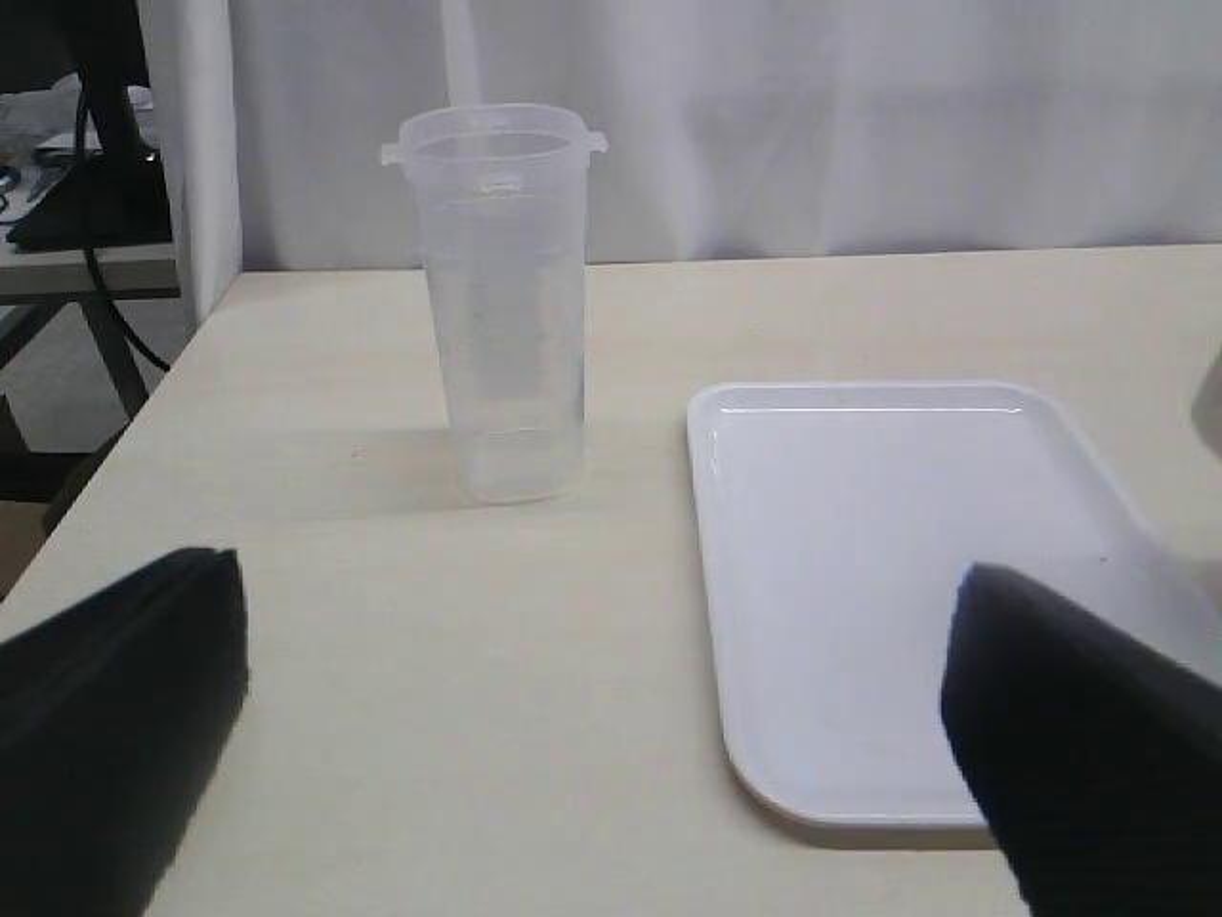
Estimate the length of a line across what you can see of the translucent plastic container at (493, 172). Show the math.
Physical span ≈ 17.4 cm
Edge pixels: (483, 107), (571, 481)
Span in the image = sqrt((571 - 483)^2 + (481 - 107)^2) = 384 px
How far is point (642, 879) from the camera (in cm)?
28.6
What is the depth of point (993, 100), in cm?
63.3
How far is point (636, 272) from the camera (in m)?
0.670
